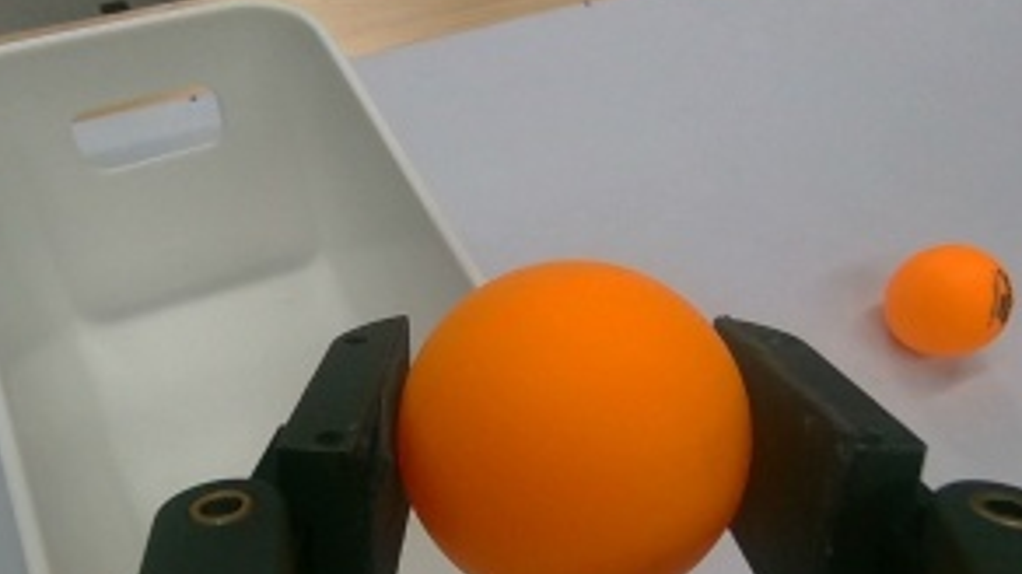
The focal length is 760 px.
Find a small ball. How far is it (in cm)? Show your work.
Pixel: (950, 299)
Opposite edges: (948, 246), (948, 358)
Span in the image = 358 - 246 = 112 px
Physical span ≈ 3.9 cm
Depth = focal length * physical span / span in the image = 760 * 3.9 / 112 = 26.5 cm
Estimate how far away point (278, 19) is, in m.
0.208
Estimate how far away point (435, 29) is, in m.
0.400
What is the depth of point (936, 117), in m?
0.362
